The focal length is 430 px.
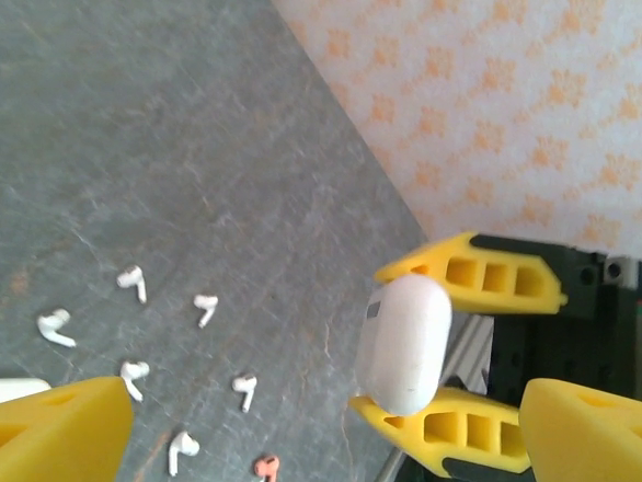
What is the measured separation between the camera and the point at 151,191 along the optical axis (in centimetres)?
43.9

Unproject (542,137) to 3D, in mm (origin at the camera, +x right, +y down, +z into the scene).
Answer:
(332, -155, 642)

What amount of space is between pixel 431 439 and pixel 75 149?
0.403m

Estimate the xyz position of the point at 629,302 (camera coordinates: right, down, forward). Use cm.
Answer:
(11.3, 2.3, 15.6)

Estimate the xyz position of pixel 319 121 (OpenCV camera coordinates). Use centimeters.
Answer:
(-0.2, -19.0, 67.9)

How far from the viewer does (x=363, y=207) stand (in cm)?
66.0

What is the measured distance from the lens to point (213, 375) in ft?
1.317

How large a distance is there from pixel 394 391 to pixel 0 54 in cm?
47.1

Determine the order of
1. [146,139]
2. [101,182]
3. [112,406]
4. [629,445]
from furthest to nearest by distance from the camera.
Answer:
[146,139] → [101,182] → [112,406] → [629,445]

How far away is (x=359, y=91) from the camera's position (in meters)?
0.772

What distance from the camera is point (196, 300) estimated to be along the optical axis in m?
0.415

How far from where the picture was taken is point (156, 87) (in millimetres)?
497

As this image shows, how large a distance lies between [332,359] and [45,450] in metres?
0.450

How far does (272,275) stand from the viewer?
0.494 meters

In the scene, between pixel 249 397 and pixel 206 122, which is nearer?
pixel 249 397

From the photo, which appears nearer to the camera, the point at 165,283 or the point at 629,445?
the point at 629,445

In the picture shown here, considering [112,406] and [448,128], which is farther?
[448,128]

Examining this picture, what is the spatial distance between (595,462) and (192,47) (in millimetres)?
612

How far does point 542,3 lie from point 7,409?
0.709 metres

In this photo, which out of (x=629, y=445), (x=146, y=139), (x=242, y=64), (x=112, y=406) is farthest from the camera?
(x=242, y=64)

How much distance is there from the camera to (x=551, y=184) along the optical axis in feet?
2.166

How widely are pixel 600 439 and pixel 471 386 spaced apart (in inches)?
25.22

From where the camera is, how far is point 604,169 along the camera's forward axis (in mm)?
615
